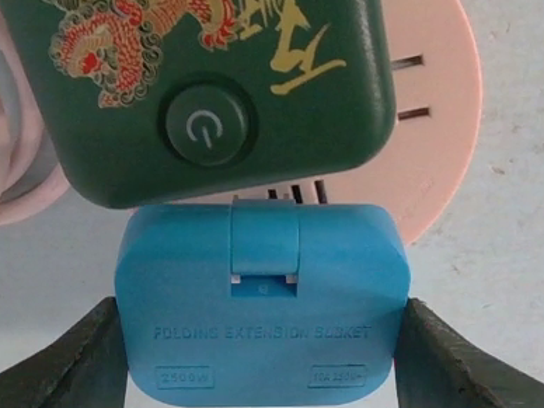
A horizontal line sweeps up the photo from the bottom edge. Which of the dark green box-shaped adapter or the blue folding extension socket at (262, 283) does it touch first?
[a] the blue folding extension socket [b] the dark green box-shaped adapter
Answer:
a
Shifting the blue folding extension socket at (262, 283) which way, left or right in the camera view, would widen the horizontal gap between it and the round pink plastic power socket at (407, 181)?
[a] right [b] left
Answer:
b
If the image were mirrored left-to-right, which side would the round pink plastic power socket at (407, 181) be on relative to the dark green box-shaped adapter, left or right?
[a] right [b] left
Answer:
b
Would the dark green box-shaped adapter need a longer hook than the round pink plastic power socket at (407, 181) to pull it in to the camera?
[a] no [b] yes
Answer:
a
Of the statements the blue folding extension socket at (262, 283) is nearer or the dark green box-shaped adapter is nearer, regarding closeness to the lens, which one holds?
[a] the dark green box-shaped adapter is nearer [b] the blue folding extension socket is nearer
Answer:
a
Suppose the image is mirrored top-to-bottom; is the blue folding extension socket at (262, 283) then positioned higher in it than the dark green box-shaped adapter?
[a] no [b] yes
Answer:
b
